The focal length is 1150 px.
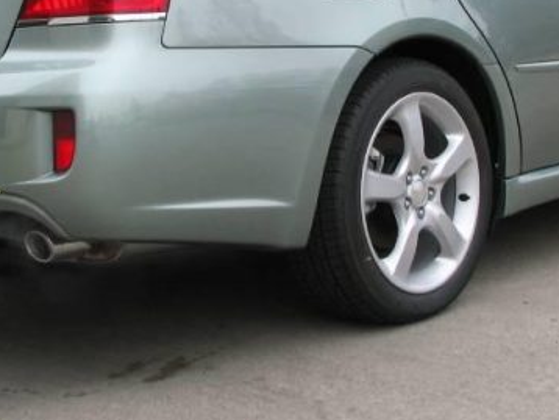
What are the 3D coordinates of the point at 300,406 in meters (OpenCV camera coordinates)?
(0.05, 0.44, 2.65)

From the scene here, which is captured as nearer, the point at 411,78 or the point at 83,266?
the point at 411,78

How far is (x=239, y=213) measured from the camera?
8.93 feet

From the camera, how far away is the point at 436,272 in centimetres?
324

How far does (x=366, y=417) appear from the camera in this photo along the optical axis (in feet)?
8.38

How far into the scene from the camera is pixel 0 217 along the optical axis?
2.68m

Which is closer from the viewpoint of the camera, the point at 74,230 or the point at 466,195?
the point at 74,230

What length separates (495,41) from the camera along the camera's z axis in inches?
130

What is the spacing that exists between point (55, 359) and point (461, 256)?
1.15 meters

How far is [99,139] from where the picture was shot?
8.26ft

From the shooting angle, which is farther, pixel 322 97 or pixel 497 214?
pixel 497 214

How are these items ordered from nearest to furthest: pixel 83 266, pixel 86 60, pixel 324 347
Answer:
pixel 86 60 → pixel 324 347 → pixel 83 266

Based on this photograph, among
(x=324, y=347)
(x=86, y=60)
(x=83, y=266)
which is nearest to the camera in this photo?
(x=86, y=60)

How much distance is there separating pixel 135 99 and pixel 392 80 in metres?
0.79

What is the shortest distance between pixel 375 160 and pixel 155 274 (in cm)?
119

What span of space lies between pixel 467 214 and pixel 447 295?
243 mm

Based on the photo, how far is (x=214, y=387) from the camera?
2.81m

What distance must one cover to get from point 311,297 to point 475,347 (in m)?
0.45

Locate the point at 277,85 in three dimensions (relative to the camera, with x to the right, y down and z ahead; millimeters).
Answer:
(-6, -297, 2721)

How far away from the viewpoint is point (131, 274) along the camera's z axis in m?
4.02

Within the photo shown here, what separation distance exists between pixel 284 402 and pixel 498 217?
108 centimetres

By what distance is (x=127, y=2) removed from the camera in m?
2.55

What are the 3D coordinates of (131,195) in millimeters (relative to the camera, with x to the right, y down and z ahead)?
(-329, -32, 2578)
